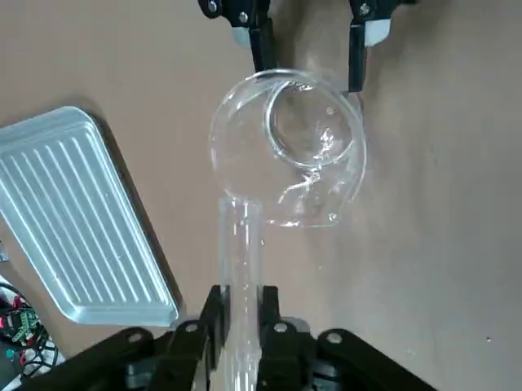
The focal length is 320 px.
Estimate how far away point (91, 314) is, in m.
0.41
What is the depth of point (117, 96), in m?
0.28
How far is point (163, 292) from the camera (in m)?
0.35
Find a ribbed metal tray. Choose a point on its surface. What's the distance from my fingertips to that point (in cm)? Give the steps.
Where the fingertips would meet: at (245, 302), depth: about 15.6 cm
Ribbed metal tray: at (68, 211), depth: about 34.9 cm
Ahead = object depth - fingertip depth = 34.9 - 15.6 = 19.3 cm
Right of the fingertips: about -20.8 cm
Down from the fingertips: about -3.8 cm
Straight-line distance = sqrt(ahead^2 + right^2 + down^2) = sqrt(19.3^2 + (-20.8)^2 + (-3.8)^2) = 28.6 cm
